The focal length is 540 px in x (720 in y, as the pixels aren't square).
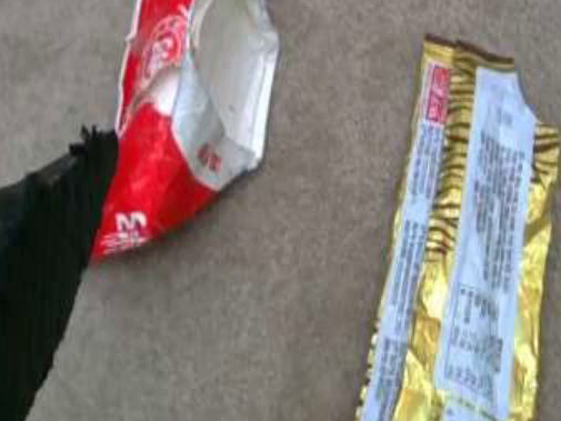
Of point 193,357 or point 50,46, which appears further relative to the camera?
point 50,46

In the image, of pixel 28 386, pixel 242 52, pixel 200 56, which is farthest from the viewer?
pixel 242 52

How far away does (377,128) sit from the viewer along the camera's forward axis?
0.970 ft

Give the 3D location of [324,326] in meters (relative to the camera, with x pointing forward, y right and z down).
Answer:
(0.260, 0.021, 0.041)

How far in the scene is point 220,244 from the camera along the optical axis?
0.284 metres

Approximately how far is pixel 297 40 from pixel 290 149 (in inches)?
2.33

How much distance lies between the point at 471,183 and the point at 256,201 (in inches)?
4.34

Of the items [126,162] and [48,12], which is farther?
[48,12]

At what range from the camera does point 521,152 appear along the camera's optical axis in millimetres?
269

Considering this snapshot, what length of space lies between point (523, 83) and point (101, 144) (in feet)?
0.817

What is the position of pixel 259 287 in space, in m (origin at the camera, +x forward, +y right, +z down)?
(0.273, -0.010, 0.028)

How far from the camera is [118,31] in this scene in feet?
1.150

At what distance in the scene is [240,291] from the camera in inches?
10.75

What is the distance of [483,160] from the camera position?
0.265 meters

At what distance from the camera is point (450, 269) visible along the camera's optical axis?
0.247m

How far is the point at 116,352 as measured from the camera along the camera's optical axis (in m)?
0.271

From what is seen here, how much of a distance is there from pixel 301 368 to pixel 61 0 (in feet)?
0.839

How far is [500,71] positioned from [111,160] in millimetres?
233

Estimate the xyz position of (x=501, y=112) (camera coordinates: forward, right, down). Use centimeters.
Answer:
(27.5, 11.5, -3.8)

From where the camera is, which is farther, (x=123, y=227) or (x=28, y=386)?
(x=123, y=227)

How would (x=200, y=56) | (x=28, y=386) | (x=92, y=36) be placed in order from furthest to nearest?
1. (x=92, y=36)
2. (x=200, y=56)
3. (x=28, y=386)

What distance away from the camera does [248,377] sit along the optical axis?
0.257 metres

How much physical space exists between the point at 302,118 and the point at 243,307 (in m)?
0.088
